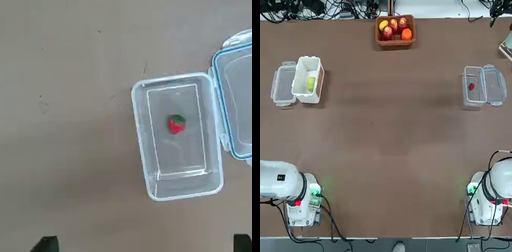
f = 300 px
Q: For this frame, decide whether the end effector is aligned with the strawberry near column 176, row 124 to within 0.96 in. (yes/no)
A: No
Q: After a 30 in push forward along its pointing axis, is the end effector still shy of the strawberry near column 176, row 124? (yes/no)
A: No
